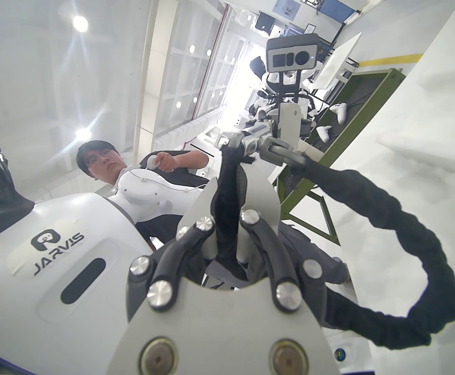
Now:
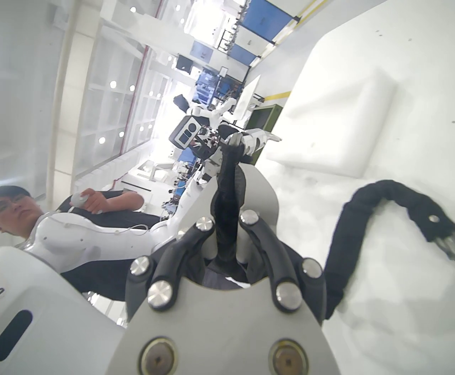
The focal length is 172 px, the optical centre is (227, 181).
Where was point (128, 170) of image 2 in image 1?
[197, 135]
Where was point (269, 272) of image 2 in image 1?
on the gripper
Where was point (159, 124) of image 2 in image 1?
[230, 91]
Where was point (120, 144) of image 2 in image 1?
[193, 109]
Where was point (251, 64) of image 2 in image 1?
[346, 20]
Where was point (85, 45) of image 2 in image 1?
[170, 7]
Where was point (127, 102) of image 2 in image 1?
[203, 67]
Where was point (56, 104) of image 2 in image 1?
[143, 68]
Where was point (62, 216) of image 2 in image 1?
[140, 172]
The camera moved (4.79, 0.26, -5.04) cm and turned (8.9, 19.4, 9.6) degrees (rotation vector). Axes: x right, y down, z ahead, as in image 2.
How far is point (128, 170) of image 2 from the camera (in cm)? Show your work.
Same point in image 1: (197, 135)
Lens distortion: small
Corrected for the turn = (197, 135) rotated by (-8.9, -19.4, -9.6) degrees = (126, 170)
Shift in x = 126 - 128 = -2 px, too small to triangulate
Depth by eye: about 585.8 cm
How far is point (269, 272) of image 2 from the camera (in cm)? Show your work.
Same point in image 1: it moves with the camera, so can't triangulate
Depth by eye: about 6.5 cm
